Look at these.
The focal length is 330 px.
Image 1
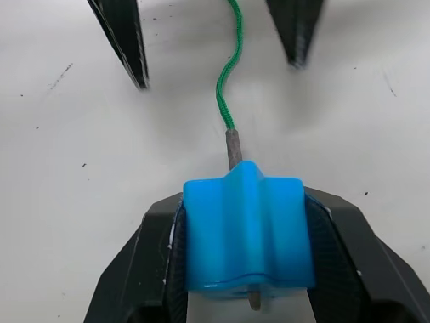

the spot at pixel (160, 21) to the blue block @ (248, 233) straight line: 12cm
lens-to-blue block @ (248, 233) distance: 7cm
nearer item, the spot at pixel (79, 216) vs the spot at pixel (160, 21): the spot at pixel (79, 216)
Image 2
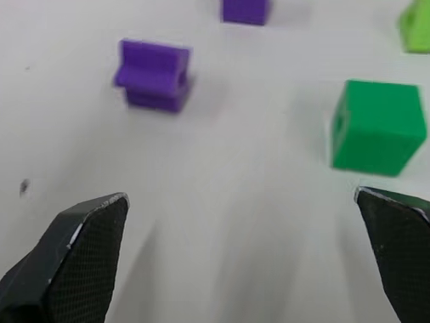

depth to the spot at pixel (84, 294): 7cm
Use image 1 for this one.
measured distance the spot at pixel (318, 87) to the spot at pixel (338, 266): 8cm
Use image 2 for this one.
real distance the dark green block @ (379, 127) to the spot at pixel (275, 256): 6cm
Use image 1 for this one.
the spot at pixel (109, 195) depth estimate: 11cm
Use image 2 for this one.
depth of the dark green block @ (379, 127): 13cm
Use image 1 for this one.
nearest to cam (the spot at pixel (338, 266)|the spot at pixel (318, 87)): the spot at pixel (338, 266)
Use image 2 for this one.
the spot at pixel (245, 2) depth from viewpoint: 21cm
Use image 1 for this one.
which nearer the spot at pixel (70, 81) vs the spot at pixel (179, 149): the spot at pixel (179, 149)
